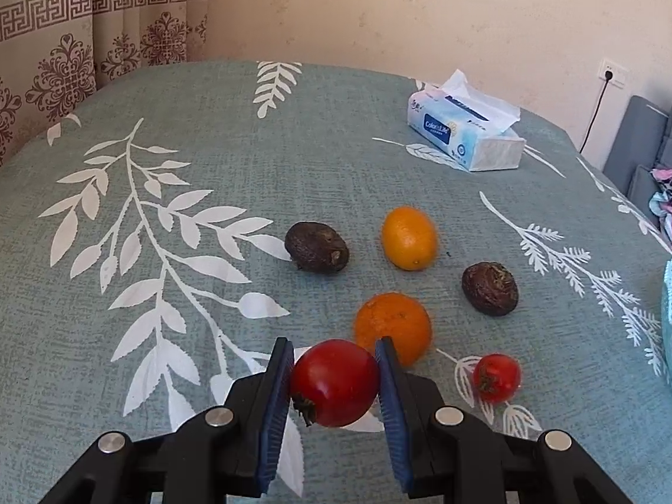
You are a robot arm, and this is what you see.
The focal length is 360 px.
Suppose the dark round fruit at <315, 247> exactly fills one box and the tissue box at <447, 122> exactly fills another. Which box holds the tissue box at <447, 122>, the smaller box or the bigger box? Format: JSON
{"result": "the bigger box"}
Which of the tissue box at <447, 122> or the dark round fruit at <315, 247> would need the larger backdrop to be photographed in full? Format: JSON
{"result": "the tissue box"}
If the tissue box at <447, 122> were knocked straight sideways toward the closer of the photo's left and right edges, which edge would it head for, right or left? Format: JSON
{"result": "right"}
